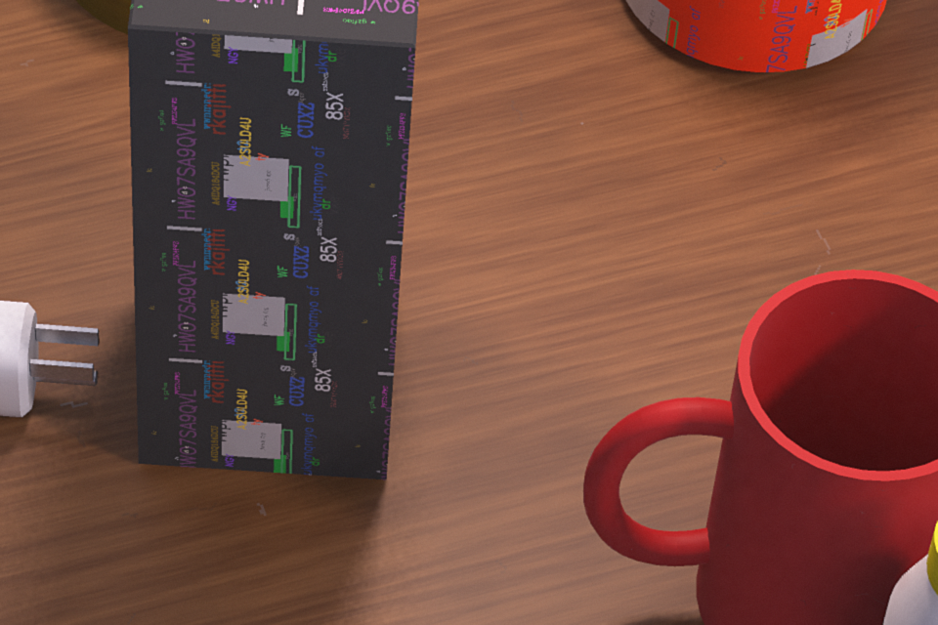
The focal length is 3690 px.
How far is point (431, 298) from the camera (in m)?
1.104
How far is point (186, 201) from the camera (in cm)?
96.5
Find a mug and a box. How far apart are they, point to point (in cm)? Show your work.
Mug: pixel (784, 499), depth ~ 96.2 cm
Box: pixel (269, 229), depth ~ 97.3 cm
Offset in the image plane ~ 15.2 cm
Depth offset = 97.3 - 96.2 = 1.1 cm
Total distance = sqrt(offset in the image plane**2 + depth offset**2) = sqrt(15.2**2 + 1.1**2) = 15.2 cm
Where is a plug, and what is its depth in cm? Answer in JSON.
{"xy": [26, 361], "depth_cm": 104.5}
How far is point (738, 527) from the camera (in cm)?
98.9
